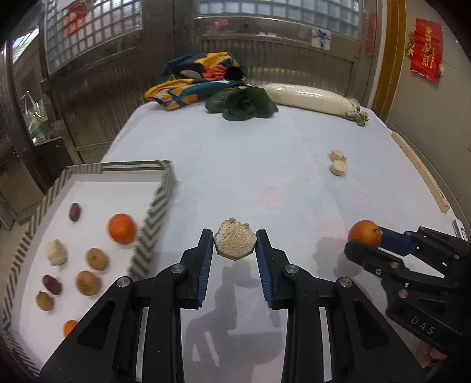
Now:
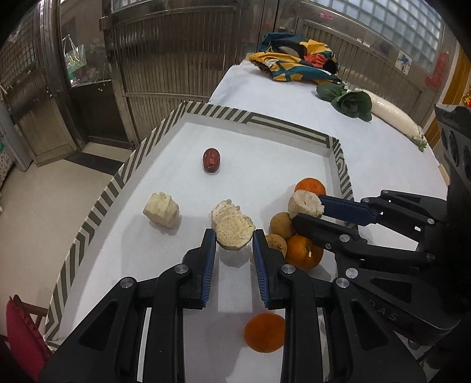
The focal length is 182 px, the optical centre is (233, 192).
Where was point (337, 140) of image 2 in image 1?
[168, 163]
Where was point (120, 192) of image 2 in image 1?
[31, 242]
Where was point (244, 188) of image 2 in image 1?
[89, 230]
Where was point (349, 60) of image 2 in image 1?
[258, 58]
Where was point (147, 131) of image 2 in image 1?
hidden
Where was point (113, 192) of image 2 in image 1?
[26, 243]
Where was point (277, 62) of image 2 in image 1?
[168, 92]
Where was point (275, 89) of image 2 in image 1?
[164, 120]
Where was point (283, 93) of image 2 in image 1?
[168, 122]
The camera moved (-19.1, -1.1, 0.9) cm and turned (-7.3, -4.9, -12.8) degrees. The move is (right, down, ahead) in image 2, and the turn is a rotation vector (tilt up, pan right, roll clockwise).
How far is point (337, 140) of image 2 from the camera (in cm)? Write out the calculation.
In image 1: (168, 163)
Lens distortion: too large to triangulate
Estimated depth ≈ 21.1 cm
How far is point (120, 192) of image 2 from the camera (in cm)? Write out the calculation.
In image 1: (31, 242)
Lens distortion: too large to triangulate
Estimated depth ≈ 15.4 cm
